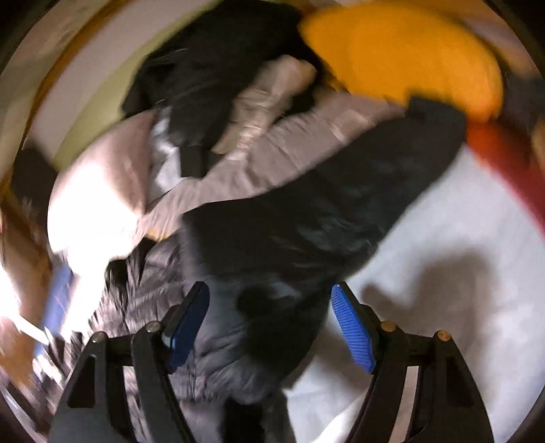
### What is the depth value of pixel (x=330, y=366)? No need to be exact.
About 13 cm

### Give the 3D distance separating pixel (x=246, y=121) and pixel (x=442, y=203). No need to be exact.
About 45 cm

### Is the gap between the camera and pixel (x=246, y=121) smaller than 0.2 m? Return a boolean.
False

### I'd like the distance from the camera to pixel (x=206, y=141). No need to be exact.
About 44 cm

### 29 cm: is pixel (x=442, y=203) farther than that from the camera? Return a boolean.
False

